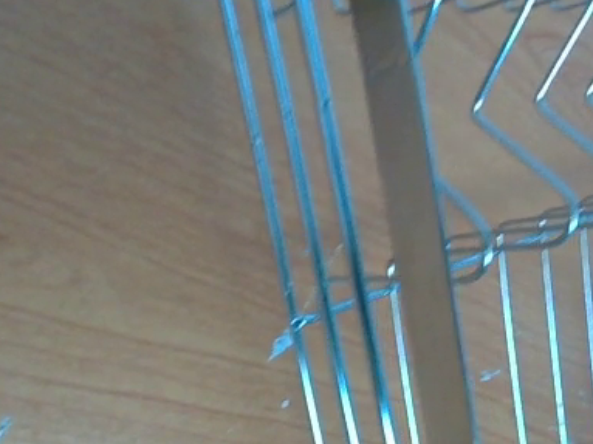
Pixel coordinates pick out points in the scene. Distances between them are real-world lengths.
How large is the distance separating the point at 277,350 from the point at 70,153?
9.6cm

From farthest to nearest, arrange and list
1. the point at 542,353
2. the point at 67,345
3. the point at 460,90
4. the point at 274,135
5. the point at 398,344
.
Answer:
the point at 542,353 → the point at 460,90 → the point at 398,344 → the point at 274,135 → the point at 67,345

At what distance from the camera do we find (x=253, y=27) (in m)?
0.22

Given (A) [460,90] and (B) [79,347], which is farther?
(A) [460,90]

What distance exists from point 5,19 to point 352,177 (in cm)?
12.7

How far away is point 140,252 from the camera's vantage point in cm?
19.4

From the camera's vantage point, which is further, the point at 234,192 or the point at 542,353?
the point at 542,353

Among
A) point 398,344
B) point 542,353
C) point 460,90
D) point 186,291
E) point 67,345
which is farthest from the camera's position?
point 542,353

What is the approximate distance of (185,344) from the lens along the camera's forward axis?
200 mm

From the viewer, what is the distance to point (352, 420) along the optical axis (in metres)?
0.23

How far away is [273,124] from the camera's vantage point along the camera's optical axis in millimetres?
223

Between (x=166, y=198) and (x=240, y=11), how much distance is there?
0.07 metres

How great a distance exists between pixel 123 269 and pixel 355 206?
9.5cm

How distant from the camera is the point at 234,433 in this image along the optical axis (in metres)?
0.21

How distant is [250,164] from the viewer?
217mm

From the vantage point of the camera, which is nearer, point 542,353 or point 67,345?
point 67,345

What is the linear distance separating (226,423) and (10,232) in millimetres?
93

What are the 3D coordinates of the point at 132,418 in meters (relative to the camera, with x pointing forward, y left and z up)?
(0.188, 0.052, -0.062)

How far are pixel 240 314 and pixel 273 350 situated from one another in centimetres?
1.9

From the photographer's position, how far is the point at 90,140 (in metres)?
0.19

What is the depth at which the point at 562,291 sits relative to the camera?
31.3cm

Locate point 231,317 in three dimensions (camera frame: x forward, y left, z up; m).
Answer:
(0.209, 0.022, -0.033)

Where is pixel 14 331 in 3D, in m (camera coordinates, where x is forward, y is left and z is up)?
(0.172, 0.080, -0.031)
